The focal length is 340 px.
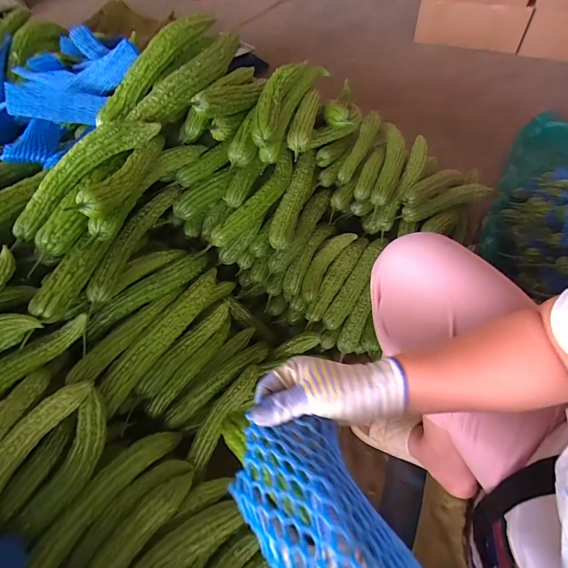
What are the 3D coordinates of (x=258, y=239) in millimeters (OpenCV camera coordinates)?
(-53, -94, 725)

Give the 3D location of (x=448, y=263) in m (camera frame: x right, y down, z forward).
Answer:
(0.211, -0.026, 0.440)

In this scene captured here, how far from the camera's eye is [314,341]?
0.709 metres

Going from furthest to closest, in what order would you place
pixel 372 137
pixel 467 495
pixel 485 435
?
pixel 372 137 → pixel 467 495 → pixel 485 435

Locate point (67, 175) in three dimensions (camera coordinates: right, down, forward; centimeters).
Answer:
(-33.6, -16.9, 53.4)

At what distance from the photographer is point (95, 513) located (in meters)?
0.519

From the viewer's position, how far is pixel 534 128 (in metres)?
1.175

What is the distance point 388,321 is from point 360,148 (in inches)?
18.78

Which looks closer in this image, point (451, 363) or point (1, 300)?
point (451, 363)

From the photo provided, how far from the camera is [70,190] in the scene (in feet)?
1.783

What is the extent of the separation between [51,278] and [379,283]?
480 millimetres

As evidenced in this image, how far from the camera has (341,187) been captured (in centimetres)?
78.4

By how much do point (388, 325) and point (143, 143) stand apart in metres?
0.494

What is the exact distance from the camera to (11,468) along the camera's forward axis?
44.9 cm

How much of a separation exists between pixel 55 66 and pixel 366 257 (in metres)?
0.785

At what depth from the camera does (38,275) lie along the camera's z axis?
1.877 feet

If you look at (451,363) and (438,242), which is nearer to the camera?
(451,363)

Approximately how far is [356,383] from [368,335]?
424 mm

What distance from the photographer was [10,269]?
50.0 cm

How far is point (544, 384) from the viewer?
0.317 meters

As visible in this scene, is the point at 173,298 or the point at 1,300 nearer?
the point at 1,300

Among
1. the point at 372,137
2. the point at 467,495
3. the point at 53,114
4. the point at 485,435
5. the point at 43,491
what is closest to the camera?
the point at 485,435

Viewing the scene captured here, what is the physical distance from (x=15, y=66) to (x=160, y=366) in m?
0.749
